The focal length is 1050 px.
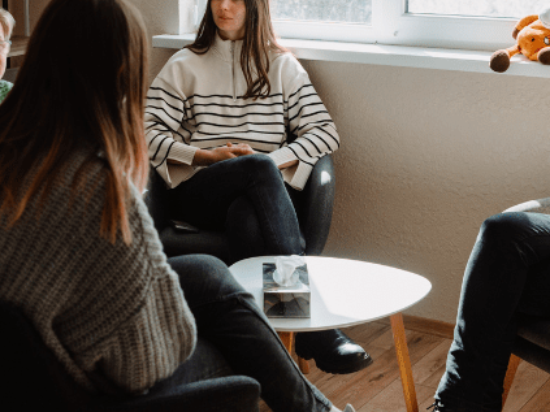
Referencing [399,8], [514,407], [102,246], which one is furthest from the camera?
[399,8]

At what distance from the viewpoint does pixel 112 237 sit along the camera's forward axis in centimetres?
158

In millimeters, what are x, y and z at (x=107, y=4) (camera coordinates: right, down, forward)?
(-259, -311, 1603)

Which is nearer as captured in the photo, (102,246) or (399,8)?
(102,246)

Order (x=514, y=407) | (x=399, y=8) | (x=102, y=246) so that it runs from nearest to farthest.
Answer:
(x=102, y=246), (x=514, y=407), (x=399, y=8)

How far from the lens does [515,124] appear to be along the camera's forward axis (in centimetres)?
325

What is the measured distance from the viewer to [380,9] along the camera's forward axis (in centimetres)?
358

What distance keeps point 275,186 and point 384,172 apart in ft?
1.99

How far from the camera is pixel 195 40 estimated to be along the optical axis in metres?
3.49

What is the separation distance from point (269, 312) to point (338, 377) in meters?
0.86

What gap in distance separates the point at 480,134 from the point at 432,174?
0.70 ft

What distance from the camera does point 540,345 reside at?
2538 millimetres

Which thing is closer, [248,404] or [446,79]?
[248,404]

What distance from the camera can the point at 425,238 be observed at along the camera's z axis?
3.50 m

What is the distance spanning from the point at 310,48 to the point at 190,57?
0.41 metres

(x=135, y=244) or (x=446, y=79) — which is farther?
(x=446, y=79)

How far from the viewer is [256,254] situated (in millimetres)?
3018

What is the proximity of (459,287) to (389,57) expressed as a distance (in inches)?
30.6

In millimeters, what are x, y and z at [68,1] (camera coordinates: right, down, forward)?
(-320, -316, 1603)

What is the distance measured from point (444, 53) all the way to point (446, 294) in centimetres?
78

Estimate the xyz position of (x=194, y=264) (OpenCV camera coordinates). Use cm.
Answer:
(-16, 12, 211)

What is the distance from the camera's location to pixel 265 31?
3.44 m

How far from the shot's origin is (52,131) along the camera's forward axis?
1.59 metres
